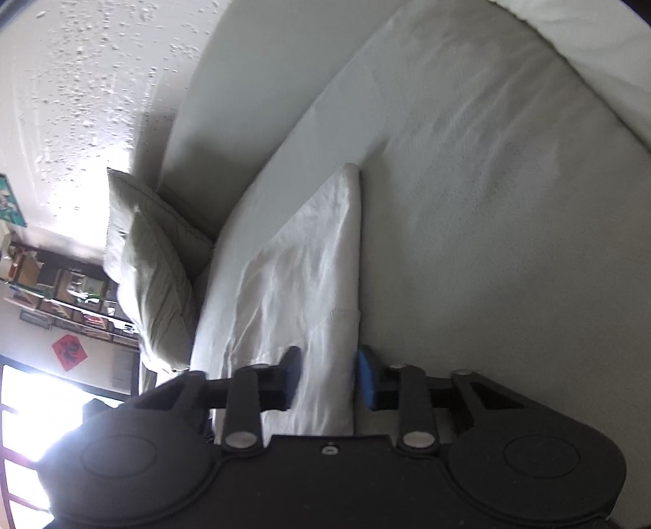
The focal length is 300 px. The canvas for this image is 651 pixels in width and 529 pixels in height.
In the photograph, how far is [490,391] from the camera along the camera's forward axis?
75 mm

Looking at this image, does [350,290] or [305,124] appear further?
[305,124]

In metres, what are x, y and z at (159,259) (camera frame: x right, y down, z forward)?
(-0.452, -0.052, 0.708)

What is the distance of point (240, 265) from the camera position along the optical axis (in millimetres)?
474

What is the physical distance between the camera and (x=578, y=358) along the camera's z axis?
74 mm

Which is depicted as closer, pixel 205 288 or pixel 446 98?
pixel 446 98

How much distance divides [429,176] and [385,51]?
22.5 centimetres

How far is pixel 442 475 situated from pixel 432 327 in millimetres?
95

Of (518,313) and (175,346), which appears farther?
(175,346)

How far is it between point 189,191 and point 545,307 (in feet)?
2.788

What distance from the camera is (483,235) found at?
0.127 metres

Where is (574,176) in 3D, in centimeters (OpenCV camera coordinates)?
(10.4, -4.3, 9.2)

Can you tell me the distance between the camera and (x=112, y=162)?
795 mm

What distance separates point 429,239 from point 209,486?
0.149 metres

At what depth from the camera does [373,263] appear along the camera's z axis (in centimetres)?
19.2

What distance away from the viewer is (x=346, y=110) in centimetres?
31.2

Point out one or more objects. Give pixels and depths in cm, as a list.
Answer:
- rumpled pale pillow (151,277): 71.0 cm

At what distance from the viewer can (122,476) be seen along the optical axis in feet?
0.120
